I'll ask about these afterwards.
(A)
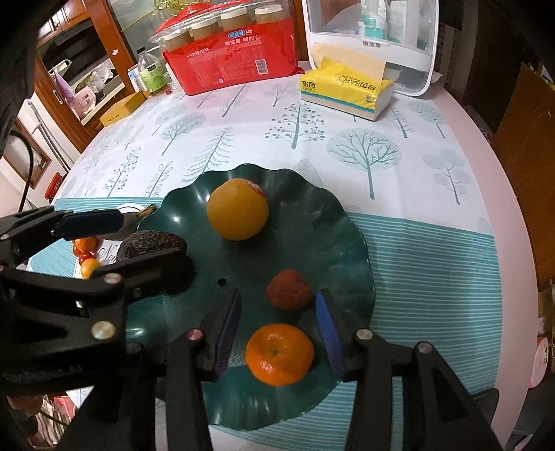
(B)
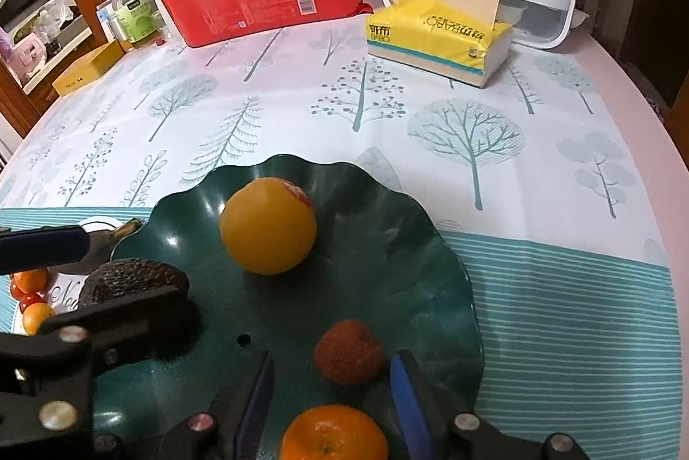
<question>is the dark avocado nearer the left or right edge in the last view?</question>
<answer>left</answer>
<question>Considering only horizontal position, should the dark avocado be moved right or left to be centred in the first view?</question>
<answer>right</answer>
